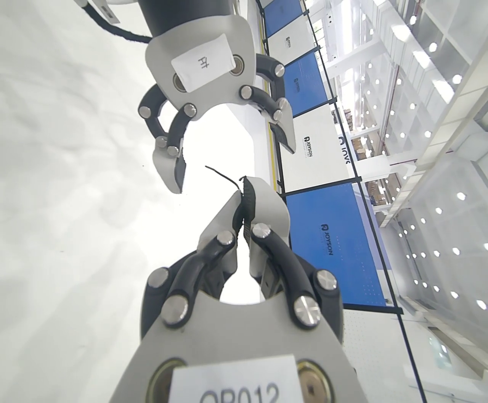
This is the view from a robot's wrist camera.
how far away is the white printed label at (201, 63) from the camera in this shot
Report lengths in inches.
4.5
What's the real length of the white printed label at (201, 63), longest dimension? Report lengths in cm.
3.9
